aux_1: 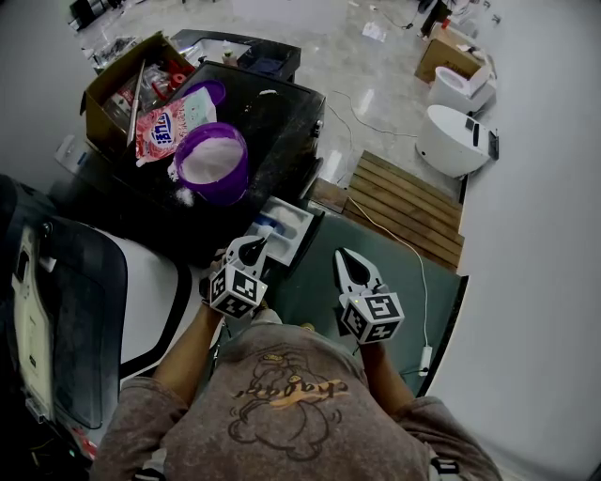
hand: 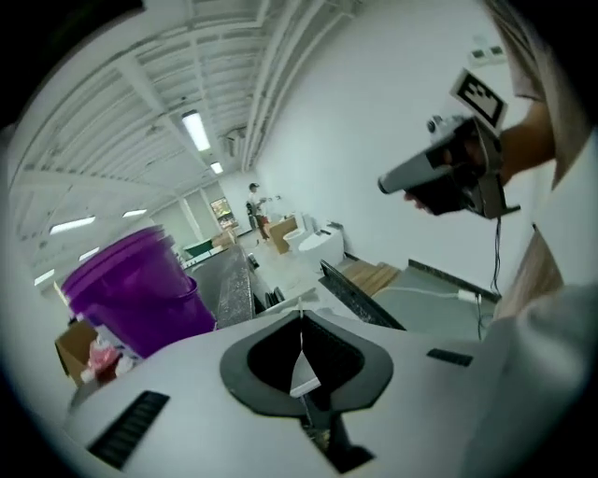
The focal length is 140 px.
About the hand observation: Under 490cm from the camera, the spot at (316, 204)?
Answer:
Yes
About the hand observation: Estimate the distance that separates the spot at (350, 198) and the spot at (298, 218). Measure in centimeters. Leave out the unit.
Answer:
128
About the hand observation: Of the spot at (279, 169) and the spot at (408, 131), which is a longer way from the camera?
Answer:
spot at (279, 169)
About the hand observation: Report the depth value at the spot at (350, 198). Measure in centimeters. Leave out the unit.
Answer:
160
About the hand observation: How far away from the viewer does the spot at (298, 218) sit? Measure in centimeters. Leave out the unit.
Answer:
272
